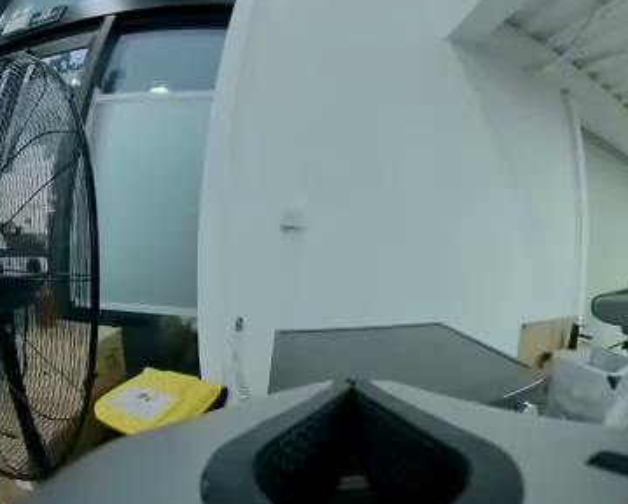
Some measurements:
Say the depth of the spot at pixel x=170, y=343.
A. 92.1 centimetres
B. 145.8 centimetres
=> B
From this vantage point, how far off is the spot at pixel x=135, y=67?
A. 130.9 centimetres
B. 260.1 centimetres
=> A
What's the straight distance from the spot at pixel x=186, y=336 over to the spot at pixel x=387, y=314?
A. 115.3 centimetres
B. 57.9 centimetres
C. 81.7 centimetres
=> A
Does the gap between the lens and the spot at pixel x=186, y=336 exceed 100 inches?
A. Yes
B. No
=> B
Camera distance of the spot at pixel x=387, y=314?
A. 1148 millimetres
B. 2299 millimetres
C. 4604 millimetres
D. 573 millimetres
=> A
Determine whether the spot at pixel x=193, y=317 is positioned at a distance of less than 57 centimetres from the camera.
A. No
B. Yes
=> A
